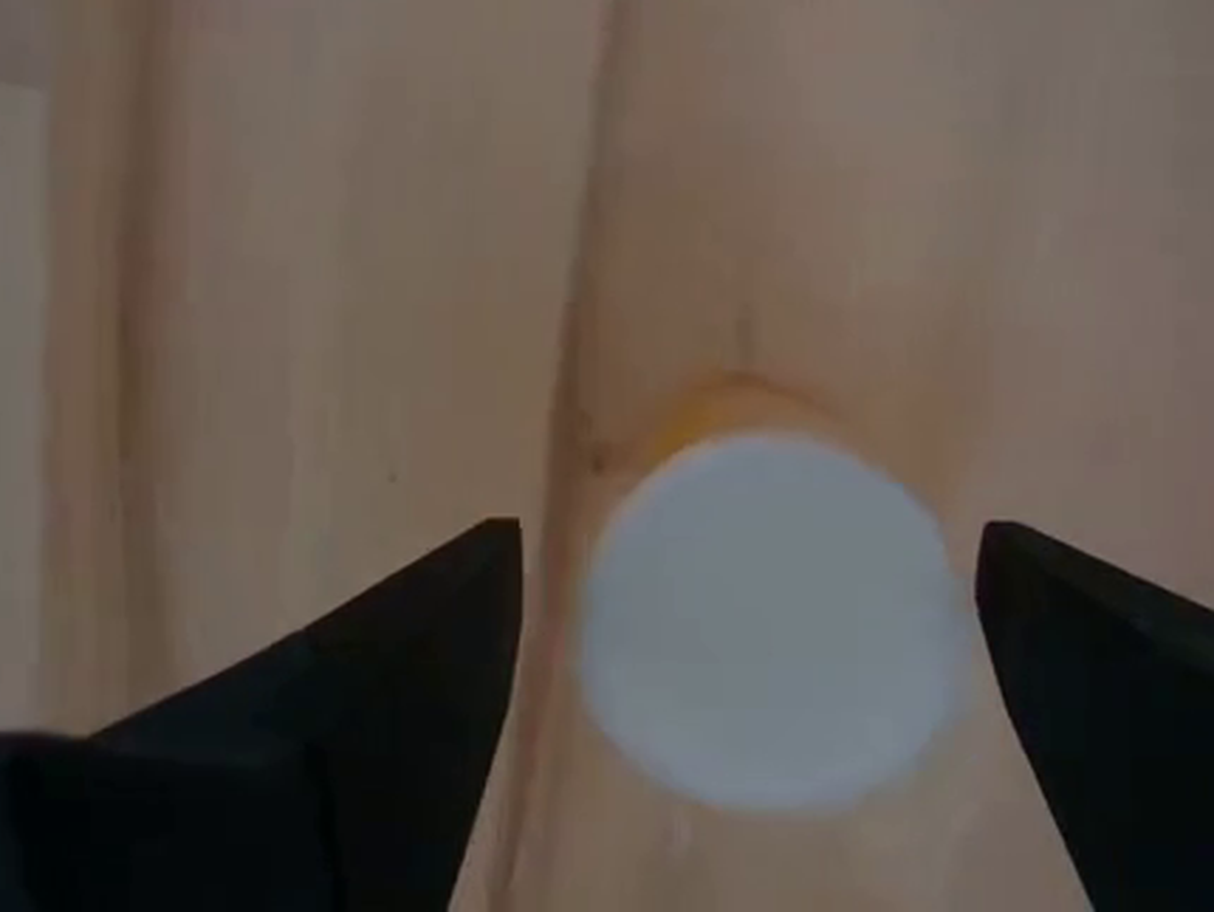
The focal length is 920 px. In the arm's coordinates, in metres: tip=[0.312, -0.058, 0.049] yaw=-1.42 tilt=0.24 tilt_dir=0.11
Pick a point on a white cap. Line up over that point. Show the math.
White cap: at (763, 619)
Where the gripper would land: (768, 571)
Offset right in the image ≈ -0.001 m
Offset up in the image ≈ -0.002 m
Image right, in the arm's axes = (cos(yaw), sin(yaw)) = (cos(-1.42), sin(-1.42)) = (0.150, -0.989)
Image up, in the arm's axes = (-sin(yaw), cos(yaw)) = (0.989, 0.150)
Move = offset right * image right + offset up * image up = -0.001 * (0.150, -0.989) + (-0.002) * (0.989, 0.150) = (-0.002, 0.001) m
Goal = tip + move = (0.312, -0.058) + (-0.002, 0.001) = (0.310, -0.057) m
Length of the move = sqrt((-0.002)^2 + 0.001^2) = 0.002 m
Already lined up (within 0.02 m)? 0.002 < 0.02, so yes
